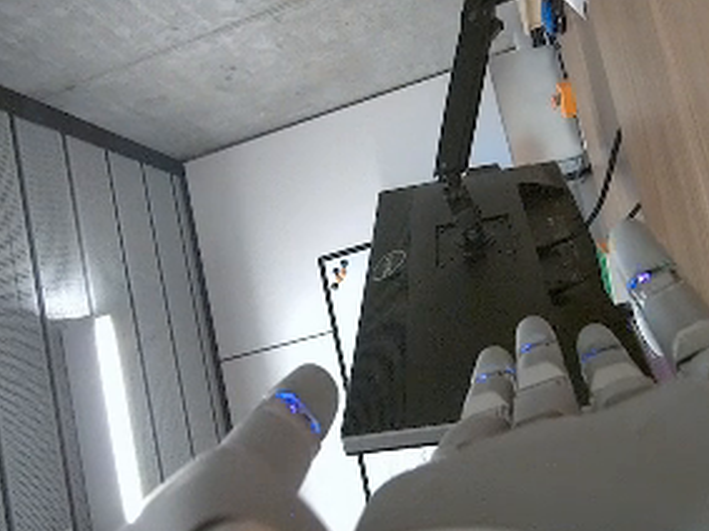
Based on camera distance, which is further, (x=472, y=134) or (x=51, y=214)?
(x=51, y=214)

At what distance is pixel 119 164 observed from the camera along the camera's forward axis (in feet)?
7.180

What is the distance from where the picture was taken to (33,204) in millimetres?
1817

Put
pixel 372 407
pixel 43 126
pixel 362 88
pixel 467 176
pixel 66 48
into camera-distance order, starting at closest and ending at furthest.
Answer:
pixel 372 407 < pixel 467 176 < pixel 66 48 < pixel 43 126 < pixel 362 88

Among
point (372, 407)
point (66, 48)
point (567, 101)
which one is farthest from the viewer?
point (66, 48)

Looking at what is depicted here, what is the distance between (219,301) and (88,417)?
806 millimetres

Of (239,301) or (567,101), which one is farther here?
(239,301)

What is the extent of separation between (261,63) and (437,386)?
1.549 meters

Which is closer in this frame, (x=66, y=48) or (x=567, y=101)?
(x=567, y=101)

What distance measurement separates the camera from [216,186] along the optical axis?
8.204 feet

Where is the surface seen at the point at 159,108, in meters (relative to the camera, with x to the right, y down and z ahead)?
(-0.683, -0.513, 2.103)

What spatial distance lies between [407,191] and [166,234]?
4.973 feet

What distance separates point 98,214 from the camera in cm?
203.5

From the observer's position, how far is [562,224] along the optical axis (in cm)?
86.2

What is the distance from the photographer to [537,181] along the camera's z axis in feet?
3.215

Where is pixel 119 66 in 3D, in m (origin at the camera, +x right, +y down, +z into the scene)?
(-0.706, -0.558, 1.816)

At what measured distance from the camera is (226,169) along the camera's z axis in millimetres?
2495

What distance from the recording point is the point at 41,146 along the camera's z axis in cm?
189.4

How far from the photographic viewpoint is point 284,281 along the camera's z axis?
2.400 metres

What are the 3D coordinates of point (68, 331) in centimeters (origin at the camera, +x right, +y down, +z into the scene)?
(-84.9, 18.8, 179.3)

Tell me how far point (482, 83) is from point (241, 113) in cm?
159.8

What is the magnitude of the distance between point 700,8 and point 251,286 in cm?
226.1

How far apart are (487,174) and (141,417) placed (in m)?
1.515
